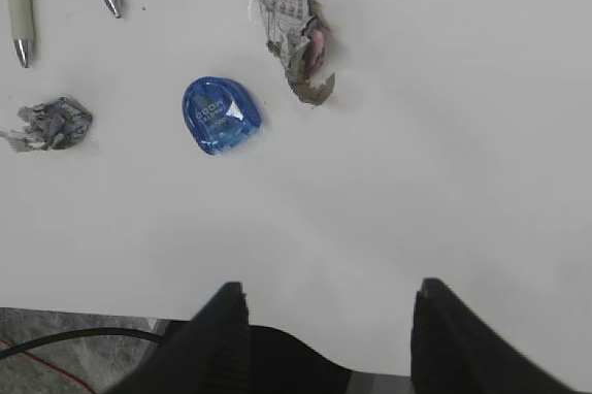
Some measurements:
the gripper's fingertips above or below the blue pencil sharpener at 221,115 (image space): Below.
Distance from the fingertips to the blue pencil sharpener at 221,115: 18cm.
